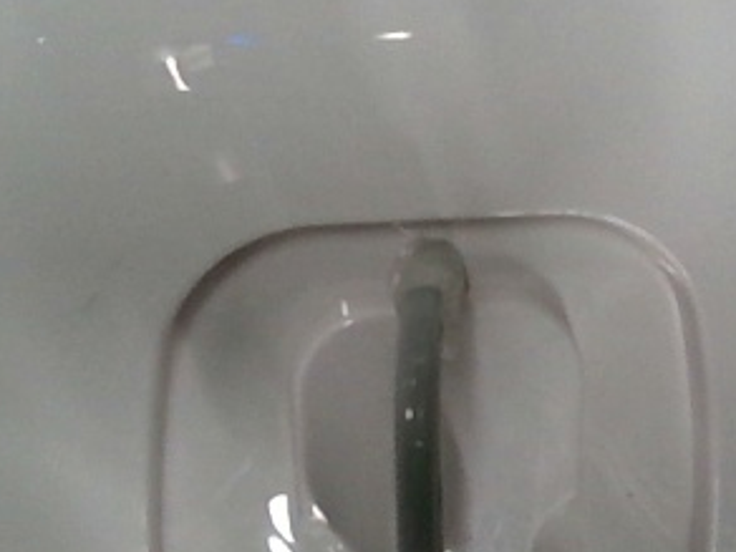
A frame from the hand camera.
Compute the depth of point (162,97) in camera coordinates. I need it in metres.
It's roughly 0.307 metres from the lens.
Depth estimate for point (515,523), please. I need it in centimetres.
30.8 centimetres, roughly.
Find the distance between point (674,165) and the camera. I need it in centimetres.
It's 31.6 centimetres away.
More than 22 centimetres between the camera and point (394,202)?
yep
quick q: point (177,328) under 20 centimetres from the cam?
nope
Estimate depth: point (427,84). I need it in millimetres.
Around 304 millimetres.
